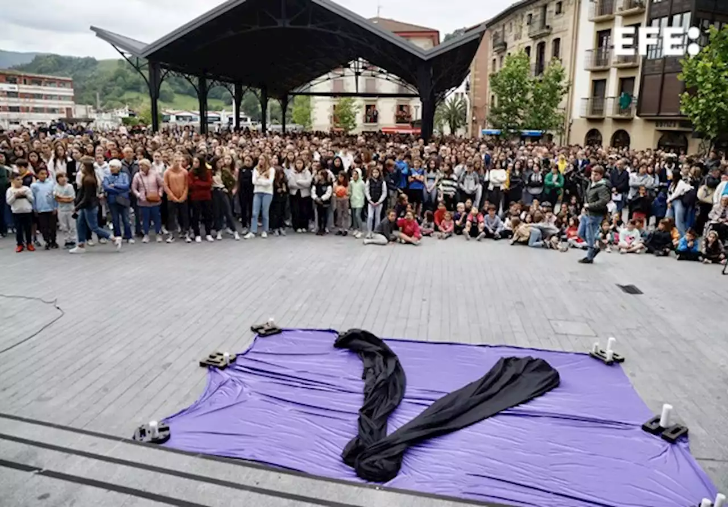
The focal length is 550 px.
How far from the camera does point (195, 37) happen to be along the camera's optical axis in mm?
19953

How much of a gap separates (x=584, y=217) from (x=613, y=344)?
531 centimetres

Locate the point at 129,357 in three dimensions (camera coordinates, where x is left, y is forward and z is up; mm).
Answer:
(2429, 5730, -1081)

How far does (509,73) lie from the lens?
114 ft

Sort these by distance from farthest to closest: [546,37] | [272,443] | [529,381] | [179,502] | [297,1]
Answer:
[546,37]
[297,1]
[529,381]
[272,443]
[179,502]

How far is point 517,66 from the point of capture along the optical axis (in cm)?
3472

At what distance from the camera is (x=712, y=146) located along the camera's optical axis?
72.7ft

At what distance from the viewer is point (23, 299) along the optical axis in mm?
7480

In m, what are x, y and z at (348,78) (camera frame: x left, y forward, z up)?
(1.93, 68.12, 21.53)

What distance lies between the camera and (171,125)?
48438mm

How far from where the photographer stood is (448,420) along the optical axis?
4523 mm

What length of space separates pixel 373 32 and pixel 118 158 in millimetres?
10190

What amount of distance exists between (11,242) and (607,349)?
10781 mm

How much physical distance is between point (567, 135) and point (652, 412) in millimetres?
33841

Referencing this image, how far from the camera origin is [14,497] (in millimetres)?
3393

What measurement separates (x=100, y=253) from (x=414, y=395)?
7463 millimetres

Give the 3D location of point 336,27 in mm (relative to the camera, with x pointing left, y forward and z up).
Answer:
(1013, 20328, 8304)

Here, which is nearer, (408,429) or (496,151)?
(408,429)

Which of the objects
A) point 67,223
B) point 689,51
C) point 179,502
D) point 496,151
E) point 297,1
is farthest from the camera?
point 689,51

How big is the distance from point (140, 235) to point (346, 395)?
26.8ft

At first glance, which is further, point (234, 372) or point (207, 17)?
point (207, 17)

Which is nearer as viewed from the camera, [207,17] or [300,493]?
[300,493]

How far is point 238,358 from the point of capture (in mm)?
5723
